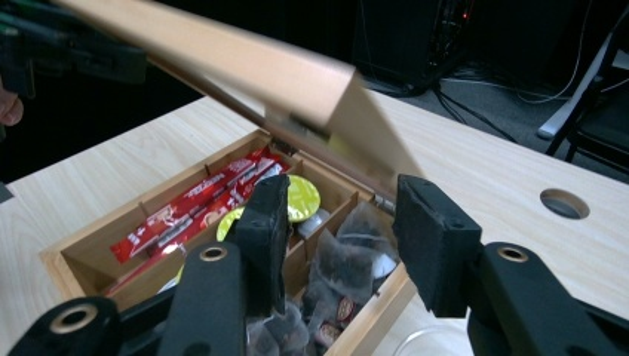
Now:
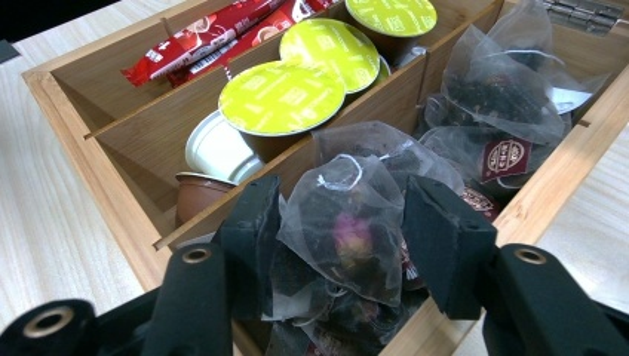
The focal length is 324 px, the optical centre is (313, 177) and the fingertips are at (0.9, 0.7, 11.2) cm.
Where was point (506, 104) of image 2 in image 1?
[348, 274]
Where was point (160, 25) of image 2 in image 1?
[138, 208]
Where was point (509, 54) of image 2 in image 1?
[356, 236]
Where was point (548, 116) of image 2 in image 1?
[369, 281]
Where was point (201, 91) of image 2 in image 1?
[165, 266]
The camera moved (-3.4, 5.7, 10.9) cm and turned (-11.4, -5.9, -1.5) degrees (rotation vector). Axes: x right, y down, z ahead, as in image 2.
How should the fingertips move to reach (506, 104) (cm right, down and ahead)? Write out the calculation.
Same point in image 1: (348, 274)
Lens distortion: small
With the camera's turn undone = (348, 274) rotated by (11.4, 5.9, 1.5) degrees = (379, 209)
Disparity in x = 379 − 506 = -127 px
Pixels from centre = 379 − 313 = 66 px
Depth = (focal length × move right − pixels from centre × move ahead) / disparity = (324 × (-3.4) − 66 × 10.9) / (-127) = (-1101.6 − 719.4) / (-127) = -1821 / (-127) = 14.3 cm
Right of the camera = (x − centre x) × depth / focal length = (506 − 313) × 14.3 / 324 = 8.5 cm
Down from the camera = (y − centre y) × depth / focal length = (104 − 177) × 14.3 / 324 = -3.2 cm
Offset = (right, down, depth) − fingertips = (8.5, -3.2, 14.3) − (0.9, 0.7, 11.2) = (7.6, -3.9, 3.1) cm
Between the fingers? no
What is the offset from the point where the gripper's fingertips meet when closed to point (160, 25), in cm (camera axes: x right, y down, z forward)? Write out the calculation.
Same point in image 1: (138, 208)
Lens distortion: small
With the camera's turn undone = (138, 208) rotated by (11.4, 5.9, 1.5) degrees = (179, 139)
Disparity in y = 139 − 25 = 114 px
Pixels from centre = 139 − 177 = -38 px
Depth = (focal length × move down − pixels from centre × move ahead) / disparity = (324 × 5.7 − (-38) × 10.9) / 114 = (1846.8 − (-414.2)) / 114 = 2261 / 114 = 19.8 cm
Right of the camera ≈ -9.5 cm
Down from the camera ≈ -9.4 cm
Offset = (right, down, depth) − fingertips = (-9.5, -9.4, 19.8) − (0.9, 0.7, 11.2) = (-10.4, -10.1, 8.6) cm
Between the fingers? no
